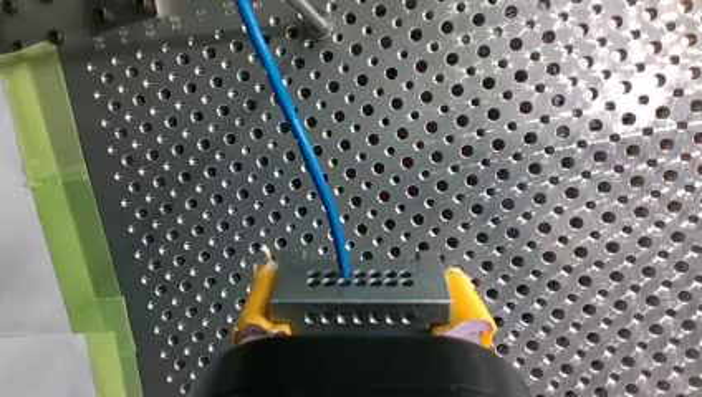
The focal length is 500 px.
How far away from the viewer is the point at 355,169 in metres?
0.345

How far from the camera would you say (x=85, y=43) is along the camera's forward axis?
0.359 meters

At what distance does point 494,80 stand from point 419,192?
0.087 m

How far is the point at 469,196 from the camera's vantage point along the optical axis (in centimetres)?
33.6

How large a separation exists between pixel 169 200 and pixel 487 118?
0.233m

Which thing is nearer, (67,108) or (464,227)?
(464,227)

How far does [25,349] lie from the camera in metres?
0.409

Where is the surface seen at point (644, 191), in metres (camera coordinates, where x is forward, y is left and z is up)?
(0.320, -0.187, 0.014)

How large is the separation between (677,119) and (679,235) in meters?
0.074

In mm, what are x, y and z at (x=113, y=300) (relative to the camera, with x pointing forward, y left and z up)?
(388, 186, -68)

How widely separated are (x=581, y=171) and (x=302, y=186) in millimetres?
186

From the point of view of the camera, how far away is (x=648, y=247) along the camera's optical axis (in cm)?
32.6

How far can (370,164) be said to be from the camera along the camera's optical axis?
1.124 feet

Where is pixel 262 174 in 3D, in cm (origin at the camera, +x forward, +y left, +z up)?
(35.5, 6.5, 2.7)

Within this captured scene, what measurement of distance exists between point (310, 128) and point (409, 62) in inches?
3.15

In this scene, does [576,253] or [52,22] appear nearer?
[576,253]

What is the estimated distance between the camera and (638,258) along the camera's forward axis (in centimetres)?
32.7

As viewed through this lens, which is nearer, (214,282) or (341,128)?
(341,128)

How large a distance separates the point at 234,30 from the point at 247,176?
0.100 m

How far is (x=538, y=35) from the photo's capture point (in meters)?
0.315

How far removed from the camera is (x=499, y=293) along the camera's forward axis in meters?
0.344
